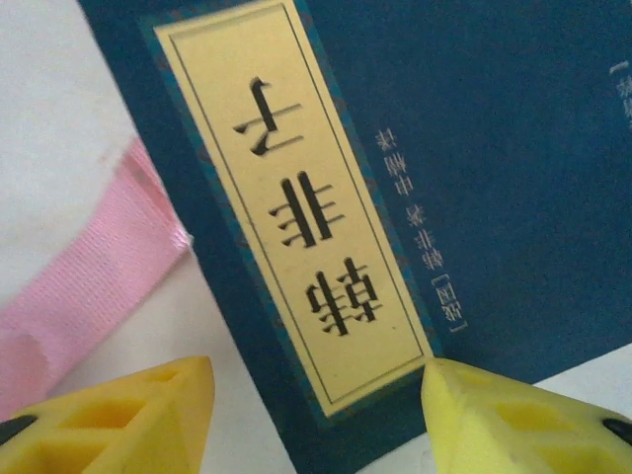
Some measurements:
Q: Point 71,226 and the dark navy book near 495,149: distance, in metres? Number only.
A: 0.107
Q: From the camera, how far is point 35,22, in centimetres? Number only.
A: 9.6
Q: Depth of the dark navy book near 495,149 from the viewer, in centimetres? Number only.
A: 9.2
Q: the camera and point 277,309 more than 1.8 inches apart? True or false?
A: True.
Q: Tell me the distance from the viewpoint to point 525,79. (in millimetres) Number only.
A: 92
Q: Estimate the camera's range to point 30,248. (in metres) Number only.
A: 0.098
